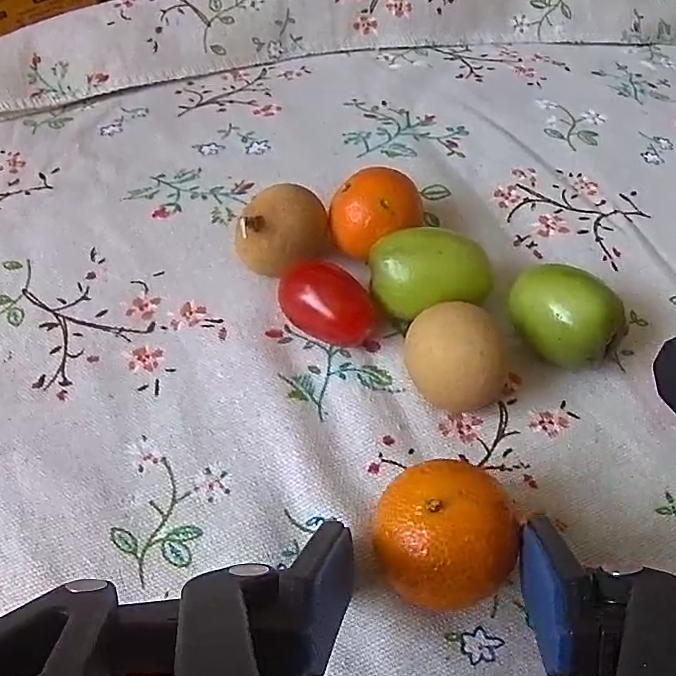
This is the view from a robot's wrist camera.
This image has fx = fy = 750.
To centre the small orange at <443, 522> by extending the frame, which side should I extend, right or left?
Right
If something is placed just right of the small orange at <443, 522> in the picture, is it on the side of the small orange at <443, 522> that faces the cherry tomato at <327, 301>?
No
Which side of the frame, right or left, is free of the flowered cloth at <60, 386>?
Right
